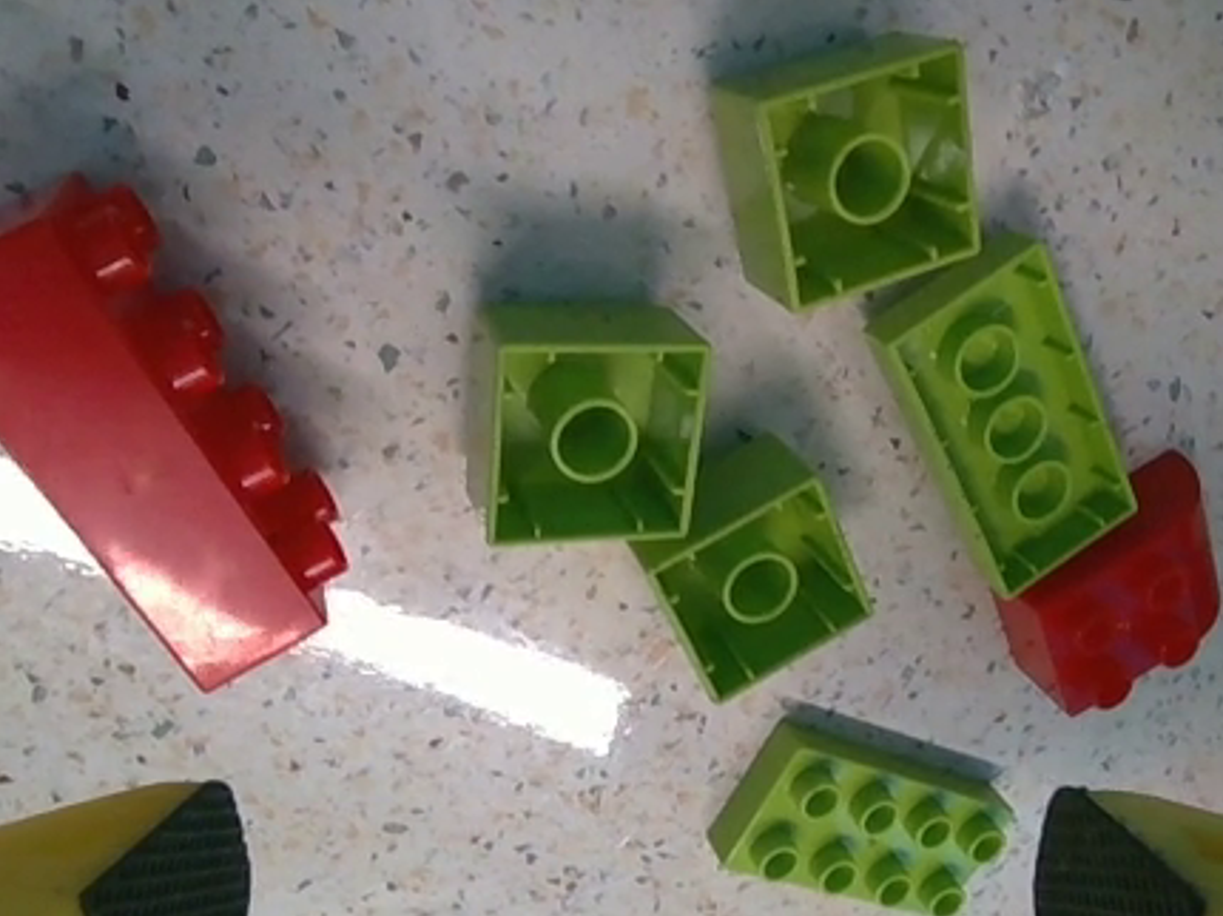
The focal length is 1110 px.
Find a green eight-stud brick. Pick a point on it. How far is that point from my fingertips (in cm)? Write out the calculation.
Where the fingertips would meet: at (640, 843), depth ≈ 9.3 cm
Green eight-stud brick: at (831, 815), depth ≈ 21.9 cm
Forward = object depth - fingertip depth = 21.9 - 9.3 = 12.6 cm
Right of the fingertips ≈ 4.0 cm
Down from the fingertips ≈ 4.1 cm
Distance = √(forward² + right² + down²) = √(12.6² + 4.0² + 4.1²) = 13.8 cm
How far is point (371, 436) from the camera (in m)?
0.175
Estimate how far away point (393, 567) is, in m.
0.185
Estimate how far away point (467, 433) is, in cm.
17.7
